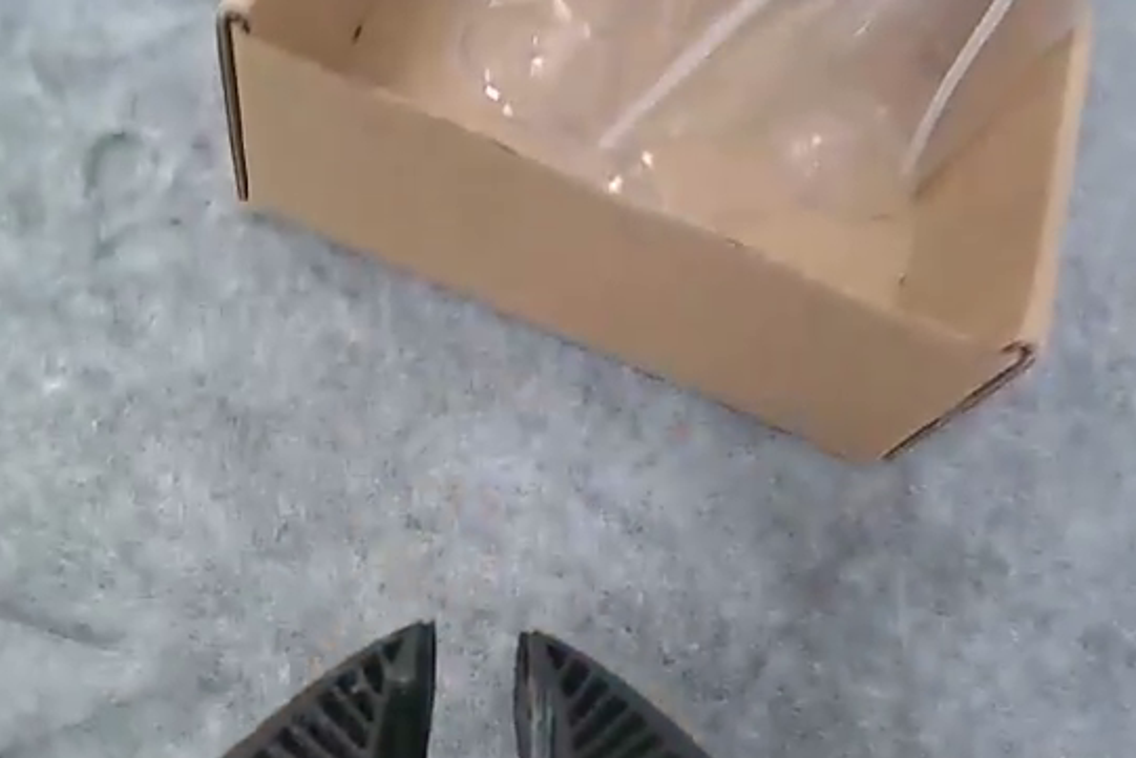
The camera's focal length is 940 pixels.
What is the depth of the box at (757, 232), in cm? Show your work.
True size ≈ 15.9 cm
Endpoints: (279, 215), (1058, 244)
Size in pixels = √((1058 − 279)² + (244 − 215)²) = 780 px
Depth = focal length × true size ÷ size in pixels = 940 × 15.9 ÷ 780 = 19.2 cm
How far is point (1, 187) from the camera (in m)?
0.208
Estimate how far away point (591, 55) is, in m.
0.241
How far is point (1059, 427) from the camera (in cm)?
22.5
